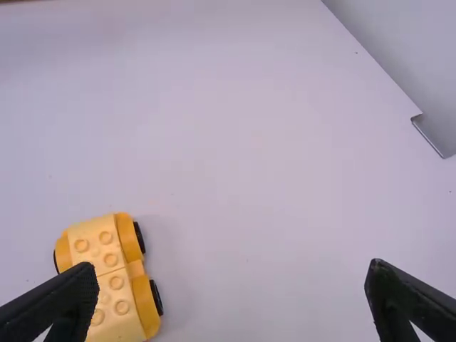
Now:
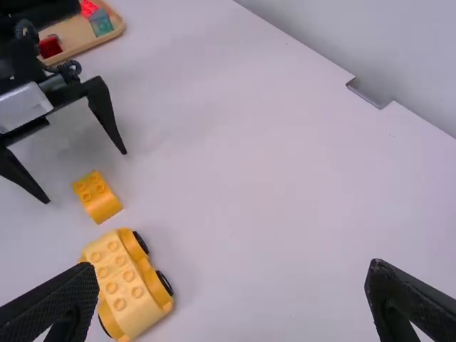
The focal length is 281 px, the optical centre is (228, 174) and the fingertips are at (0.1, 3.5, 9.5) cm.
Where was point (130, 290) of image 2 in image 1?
[114, 302]
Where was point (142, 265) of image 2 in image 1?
[134, 268]
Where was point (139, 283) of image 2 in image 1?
[126, 296]
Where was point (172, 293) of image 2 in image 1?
[162, 313]
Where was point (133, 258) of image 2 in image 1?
[126, 257]
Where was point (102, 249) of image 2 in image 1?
[92, 237]
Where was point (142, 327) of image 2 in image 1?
out of view
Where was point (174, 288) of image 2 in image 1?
[165, 306]
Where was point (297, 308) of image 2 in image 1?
out of view
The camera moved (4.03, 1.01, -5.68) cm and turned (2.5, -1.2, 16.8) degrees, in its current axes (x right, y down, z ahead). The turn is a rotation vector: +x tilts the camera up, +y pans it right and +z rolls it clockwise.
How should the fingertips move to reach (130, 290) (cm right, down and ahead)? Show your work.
In image 1: (114, 302)
Lens distortion: small
With the camera's turn undone = (114, 302) rotated by (-2.5, 1.2, -16.8) degrees = (162, 343)
Parallax in y = 343 - 290 = 53 px
Pixels from centre = 343 - 174 = 169 px
Depth = (focal length * move down - pixels from centre * move ahead) / parallax = (281 * 1.01 - 169 * (-5.68)) / 53 = (283.81 - (-959.92)) / 53 = 1243.73 / 53 = 23.5 cm
Right of the camera ≈ -8.3 cm
Down from the camera ≈ 9.8 cm
From the fingertips = (right, down, depth) - fingertips = (-8.3, 9.8, 23.5) - (0.1, 3.5, 9.5) = (-8.4, 6.3, 14.0) cm
Between the fingers? no
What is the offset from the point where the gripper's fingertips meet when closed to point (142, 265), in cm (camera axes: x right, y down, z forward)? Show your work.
In image 1: (134, 268)
Lens distortion: small
With the camera's turn undone = (134, 268) rotated by (-2.5, 1.2, -16.8) degrees = (172, 304)
Parallax in y = 304 - 265 = 39 px
Pixels from centre = 304 - 174 = 130 px
Depth = (focal length * move down - pixels from centre * move ahead) / parallax = (281 * 1.01 - 130 * (-5.68)) / 39 = (283.81 - (-738.4)) / 39 = 1022.21 / 39 = 26.2 cm
Right of the camera ≈ -8.2 cm
Down from the camera ≈ 8.6 cm
From the fingertips = (right, down, depth) - fingertips = (-8.2, 8.6, 26.2) - (0.1, 3.5, 9.5) = (-8.3, 5.1, 16.7) cm
Between the fingers? no
